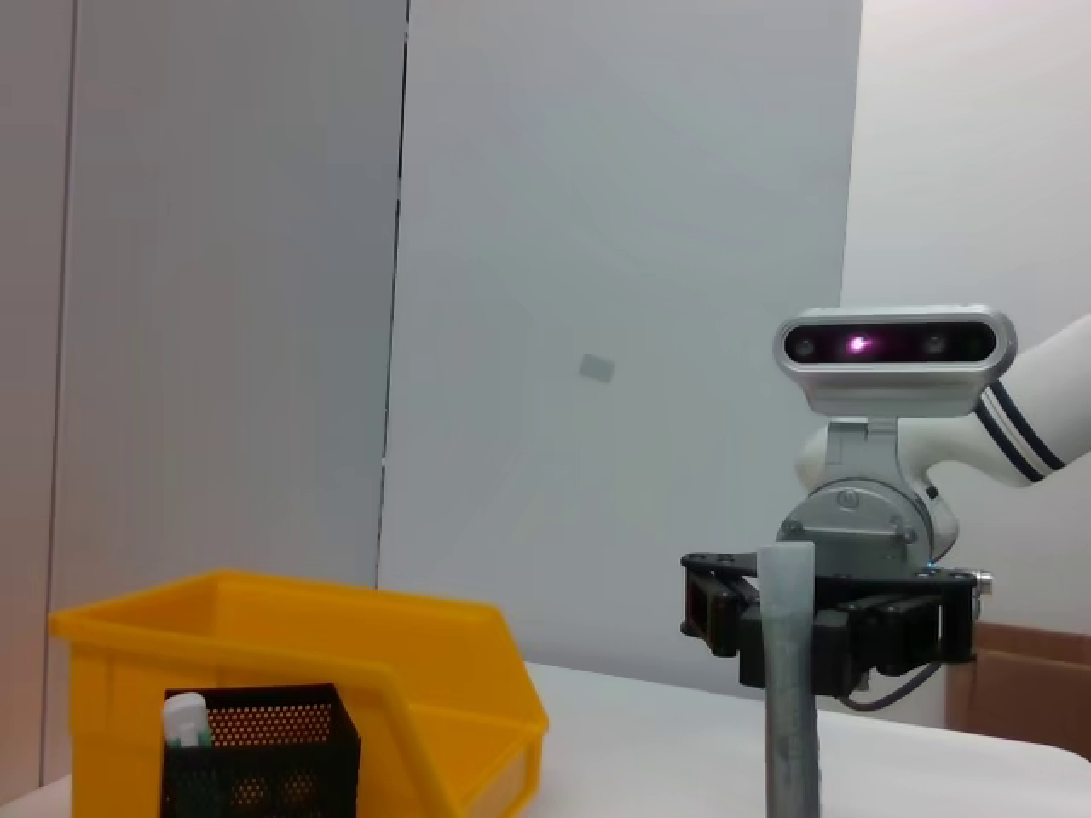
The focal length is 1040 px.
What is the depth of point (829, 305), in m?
0.868
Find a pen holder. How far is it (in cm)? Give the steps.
Location: (261, 752)
Opposite edges: (162, 750), (360, 750)
Apparent size = 360 - 162 = 198 px
True size ≈ 7.1 cm
Distance = focal length * true size / apparent size = 1040 * 7.1 / 198 = 37.3 cm
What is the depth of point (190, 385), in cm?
70.4
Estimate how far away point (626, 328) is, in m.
0.913
